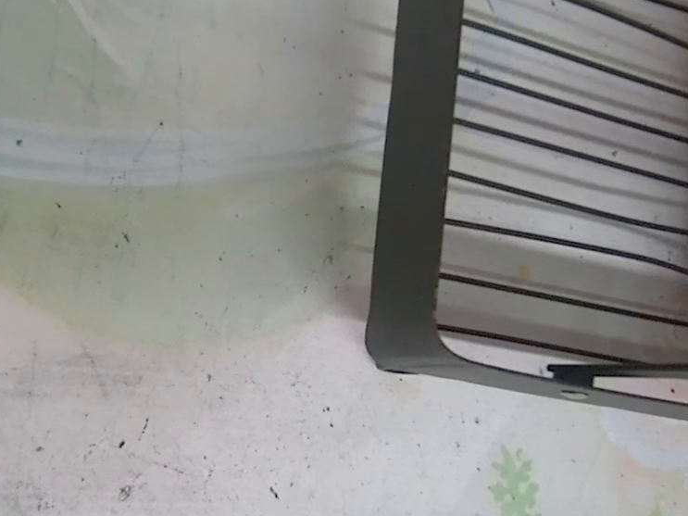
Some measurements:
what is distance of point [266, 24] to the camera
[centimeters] 23.9 centimeters
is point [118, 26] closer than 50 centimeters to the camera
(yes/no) Yes
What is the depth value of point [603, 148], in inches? 11.2 inches
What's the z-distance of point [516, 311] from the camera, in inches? 10.1 inches
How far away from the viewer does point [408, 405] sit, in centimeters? 23.5 centimeters
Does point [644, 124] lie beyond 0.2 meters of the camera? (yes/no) Yes
